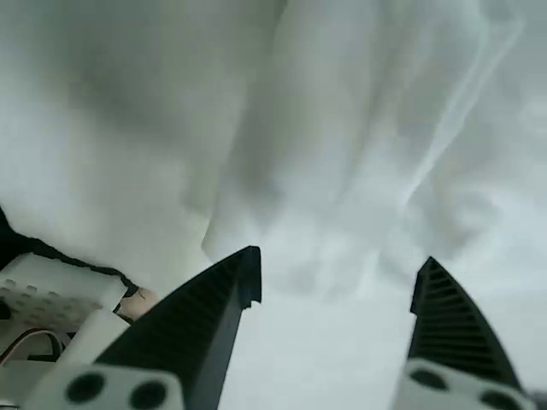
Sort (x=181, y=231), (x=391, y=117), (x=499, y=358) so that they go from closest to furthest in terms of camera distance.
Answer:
1. (x=499, y=358)
2. (x=391, y=117)
3. (x=181, y=231)

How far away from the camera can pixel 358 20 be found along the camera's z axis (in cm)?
11.4

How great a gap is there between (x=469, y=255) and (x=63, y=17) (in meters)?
0.168

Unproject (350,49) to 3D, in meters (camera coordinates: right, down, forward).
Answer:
(0.021, -0.048, 0.118)

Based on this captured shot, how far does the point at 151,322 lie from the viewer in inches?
3.74

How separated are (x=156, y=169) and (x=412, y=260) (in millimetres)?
109

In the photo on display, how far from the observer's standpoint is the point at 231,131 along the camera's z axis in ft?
0.456

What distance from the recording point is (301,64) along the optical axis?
0.123m

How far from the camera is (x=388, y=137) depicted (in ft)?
0.431

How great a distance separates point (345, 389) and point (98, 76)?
0.629 feet

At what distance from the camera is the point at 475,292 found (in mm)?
161

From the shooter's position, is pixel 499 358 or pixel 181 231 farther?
pixel 181 231

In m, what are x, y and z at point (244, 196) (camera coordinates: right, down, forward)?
(-0.015, -0.003, 0.153)

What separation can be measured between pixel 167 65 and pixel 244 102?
0.028 metres

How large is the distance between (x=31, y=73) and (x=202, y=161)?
68 millimetres

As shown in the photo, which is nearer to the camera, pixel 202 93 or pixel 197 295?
pixel 197 295

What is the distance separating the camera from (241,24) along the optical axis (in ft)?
0.391

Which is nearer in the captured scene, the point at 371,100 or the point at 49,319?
the point at 371,100

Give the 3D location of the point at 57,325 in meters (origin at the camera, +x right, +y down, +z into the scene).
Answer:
(-0.112, 0.060, 0.194)

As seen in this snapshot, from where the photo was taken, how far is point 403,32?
0.114m

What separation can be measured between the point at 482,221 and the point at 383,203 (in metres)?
0.036

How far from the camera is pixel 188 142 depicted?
14.4 cm

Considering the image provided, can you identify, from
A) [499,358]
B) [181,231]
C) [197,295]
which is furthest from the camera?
[181,231]
